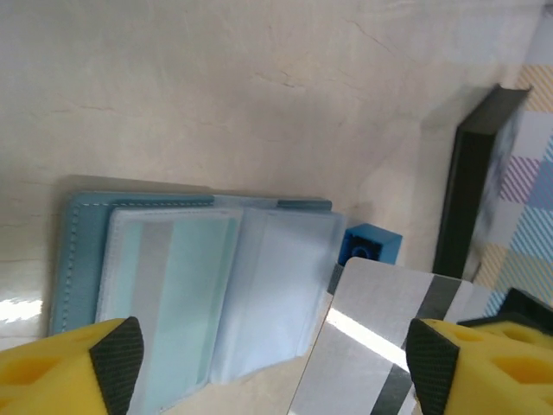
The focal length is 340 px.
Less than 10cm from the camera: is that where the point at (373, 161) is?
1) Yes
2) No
2

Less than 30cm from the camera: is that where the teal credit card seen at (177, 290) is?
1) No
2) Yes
2

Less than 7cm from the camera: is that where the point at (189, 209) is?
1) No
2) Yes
1

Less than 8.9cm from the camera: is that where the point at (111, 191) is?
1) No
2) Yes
1

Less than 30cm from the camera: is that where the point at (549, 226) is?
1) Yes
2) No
2

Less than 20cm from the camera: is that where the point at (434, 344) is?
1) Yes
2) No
1

